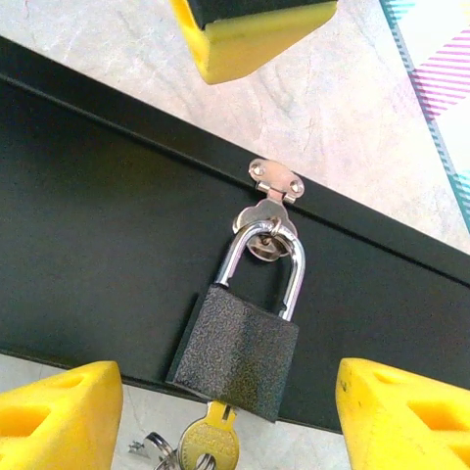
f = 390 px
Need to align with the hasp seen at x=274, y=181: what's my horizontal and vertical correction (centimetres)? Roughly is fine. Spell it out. two centimetres right, three centimetres up
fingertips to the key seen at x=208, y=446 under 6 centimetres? yes
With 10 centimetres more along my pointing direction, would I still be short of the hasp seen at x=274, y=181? no
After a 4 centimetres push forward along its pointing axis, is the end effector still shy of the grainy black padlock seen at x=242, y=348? no
